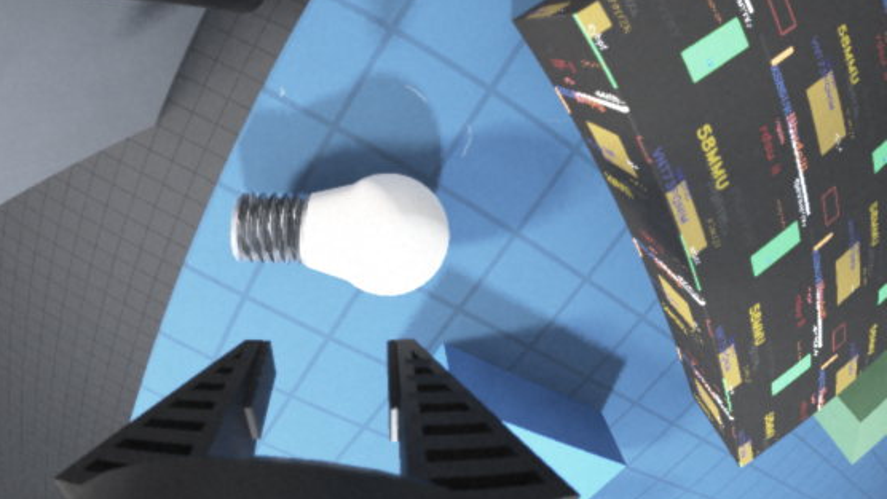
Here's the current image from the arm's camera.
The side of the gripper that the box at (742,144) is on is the right.
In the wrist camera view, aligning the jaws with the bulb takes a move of 0.00 m to the right and 0.02 m up.
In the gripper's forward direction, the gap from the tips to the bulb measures 0.04 m.
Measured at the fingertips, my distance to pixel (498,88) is 0.11 m.
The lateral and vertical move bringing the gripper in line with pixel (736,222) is 0.13 m to the right and 0.04 m up.
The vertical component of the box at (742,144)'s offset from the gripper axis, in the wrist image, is 0.06 m up.
